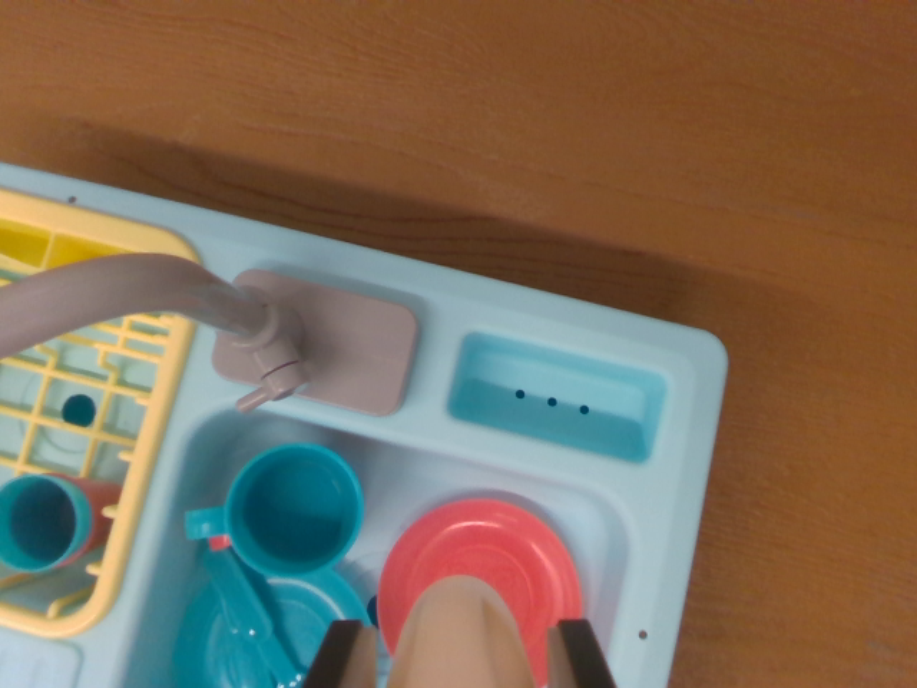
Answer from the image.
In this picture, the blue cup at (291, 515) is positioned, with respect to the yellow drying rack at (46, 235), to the right.
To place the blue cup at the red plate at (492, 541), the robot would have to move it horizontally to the right in the image.
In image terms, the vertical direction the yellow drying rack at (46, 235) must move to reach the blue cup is down.
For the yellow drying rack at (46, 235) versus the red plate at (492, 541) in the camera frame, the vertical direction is up.
